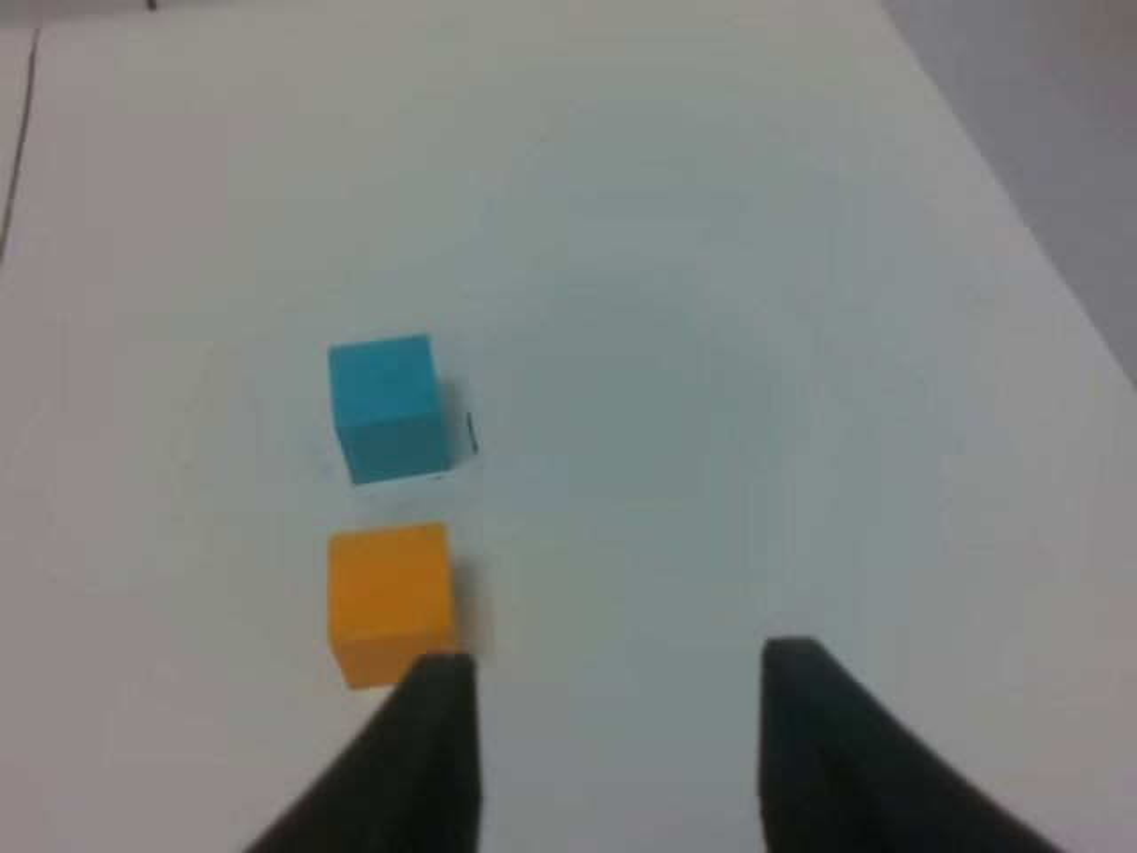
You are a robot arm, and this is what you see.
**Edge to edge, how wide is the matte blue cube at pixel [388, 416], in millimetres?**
About 39 millimetres

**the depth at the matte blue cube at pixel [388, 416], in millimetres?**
About 404 millimetres

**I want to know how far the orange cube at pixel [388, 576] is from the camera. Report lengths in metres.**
About 0.365 metres

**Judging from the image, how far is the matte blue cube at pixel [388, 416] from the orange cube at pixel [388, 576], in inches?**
About 2.6 inches

